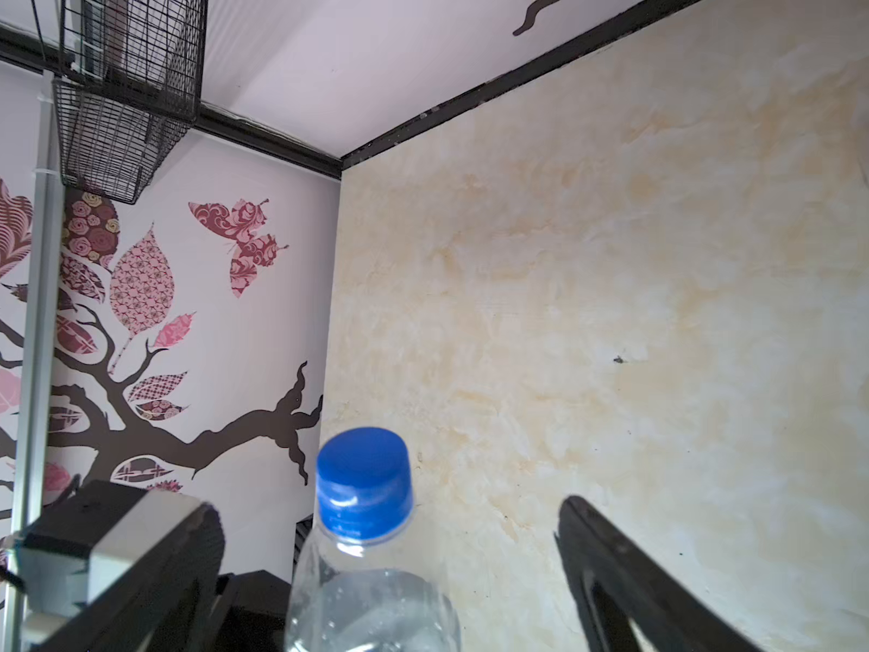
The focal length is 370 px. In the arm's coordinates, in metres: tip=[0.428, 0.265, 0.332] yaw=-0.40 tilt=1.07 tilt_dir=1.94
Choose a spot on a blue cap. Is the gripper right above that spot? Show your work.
Blue cap: pixel (363, 487)
Going straight down, the gripper lands at: (701, 434)
Error right in the image ≈ -0.010 m
Error up in the image ≈ 0.006 m, ignoring height (the point only appears below the landing spot because of the viewpoint)
Image right, in the arm's axes = (cos(yaw), sin(yaw)) = (cos(-0.40), sin(-0.40)) = (0.921, -0.389)
Image up, in the arm's axes = (-sin(yaw), cos(yaw)) = (0.389, 0.921)
Move = error right × image right + error up × image up = -0.010 × (0.921, -0.389) + 0.006 × (0.389, 0.921) = (-0.007, 0.009) m
New position = tip + move = (0.428, 0.265) + (-0.007, 0.009) = (0.421, 0.274) m
Length of the move = √((-0.007)² + 0.009²) = 0.011 m
Lined up (within 0.02 m)? 0.011 < 0.02, so yes
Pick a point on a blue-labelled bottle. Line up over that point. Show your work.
Blue-labelled bottle: pixel (359, 544)
Going straight down, the gripper lands at: (701, 434)
Error right in the image ≈ -0.017 m
Error up in the image ≈ -0.011 m
Image right, in the arm's axes = (cos(yaw), sin(yaw)) = (cos(-0.40), sin(-0.40)) = (0.921, -0.389)
Image up, in the arm's axes = (-sin(yaw), cos(yaw)) = (0.389, 0.921)
Move = error right × image right + error up × image up = -0.017 × (0.921, -0.389) + (-0.011) × (0.389, 0.921) = (-0.020, -0.004) m
New position = tip + move = (0.428, 0.265) + (-0.020, -0.004) = (0.408, 0.261) m
Length of the move = √((-0.020)² + (-0.004)²) = 0.02040 m
Lined up to begin with (within 0.02 m)? 0.02040 ≥ 0.02, so no
